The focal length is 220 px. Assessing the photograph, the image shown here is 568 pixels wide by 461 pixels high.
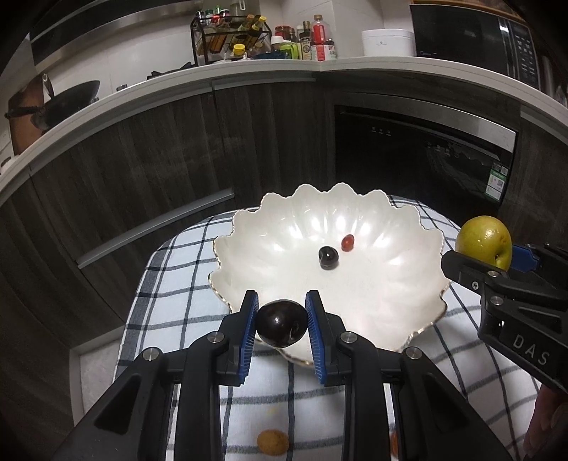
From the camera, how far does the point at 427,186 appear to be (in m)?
0.497

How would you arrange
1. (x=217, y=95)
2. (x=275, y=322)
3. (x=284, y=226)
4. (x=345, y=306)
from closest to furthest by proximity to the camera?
(x=275, y=322), (x=345, y=306), (x=284, y=226), (x=217, y=95)

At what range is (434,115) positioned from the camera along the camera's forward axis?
1.216ft

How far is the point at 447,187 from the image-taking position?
0.437 meters

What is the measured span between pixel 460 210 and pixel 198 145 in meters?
0.737

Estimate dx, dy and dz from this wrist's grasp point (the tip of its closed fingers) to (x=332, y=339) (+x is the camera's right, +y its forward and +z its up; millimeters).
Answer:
(20, -55, -2)

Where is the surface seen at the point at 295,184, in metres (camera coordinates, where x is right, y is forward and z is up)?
(0.051, 0.795, 0.211)

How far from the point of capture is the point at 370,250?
308 mm

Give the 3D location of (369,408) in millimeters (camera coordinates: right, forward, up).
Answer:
(23, 42, -44)

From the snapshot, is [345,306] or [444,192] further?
[444,192]

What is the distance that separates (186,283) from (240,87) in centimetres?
54.6

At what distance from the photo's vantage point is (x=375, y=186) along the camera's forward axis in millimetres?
675

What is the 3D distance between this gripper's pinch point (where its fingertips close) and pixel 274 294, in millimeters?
139

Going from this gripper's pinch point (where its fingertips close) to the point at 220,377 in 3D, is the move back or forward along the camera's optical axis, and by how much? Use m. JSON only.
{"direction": "back", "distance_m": 0.070}

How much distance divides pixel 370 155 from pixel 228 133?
44.8 cm

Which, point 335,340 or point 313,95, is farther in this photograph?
point 313,95

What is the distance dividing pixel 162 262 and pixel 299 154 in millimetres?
593

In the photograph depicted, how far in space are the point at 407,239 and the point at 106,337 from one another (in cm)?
107.2

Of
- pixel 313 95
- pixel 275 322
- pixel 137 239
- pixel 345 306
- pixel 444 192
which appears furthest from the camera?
pixel 313 95

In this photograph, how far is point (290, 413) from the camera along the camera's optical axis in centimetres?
15.6

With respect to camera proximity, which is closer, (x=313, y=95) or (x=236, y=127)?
(x=236, y=127)

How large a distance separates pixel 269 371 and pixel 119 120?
620 millimetres

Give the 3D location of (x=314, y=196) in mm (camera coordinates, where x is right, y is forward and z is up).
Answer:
(53, 348, 74)

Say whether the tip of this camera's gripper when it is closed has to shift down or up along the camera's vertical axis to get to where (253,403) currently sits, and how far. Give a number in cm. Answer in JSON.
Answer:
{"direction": "down", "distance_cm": 12.1}

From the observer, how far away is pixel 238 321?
0.288 feet

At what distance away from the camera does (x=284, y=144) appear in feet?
2.239

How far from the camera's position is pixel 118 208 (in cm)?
49.0
